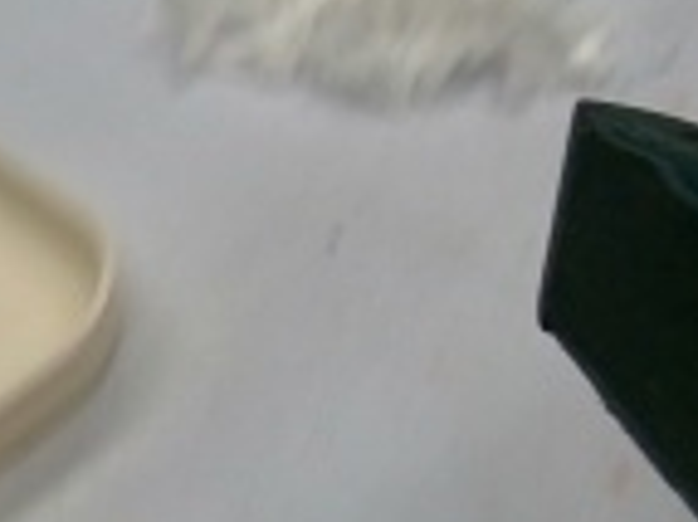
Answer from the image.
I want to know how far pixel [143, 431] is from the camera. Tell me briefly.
Estimated at 218 millimetres.
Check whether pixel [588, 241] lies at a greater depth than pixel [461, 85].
No.
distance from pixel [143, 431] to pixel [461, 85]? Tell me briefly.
Around 134 millimetres, point to point.
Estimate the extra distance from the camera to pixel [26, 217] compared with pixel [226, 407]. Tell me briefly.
Looks like 38 millimetres.
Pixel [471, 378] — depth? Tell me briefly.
Pixel [471, 378] sits about 226 millimetres away.
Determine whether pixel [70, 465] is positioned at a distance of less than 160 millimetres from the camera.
No.
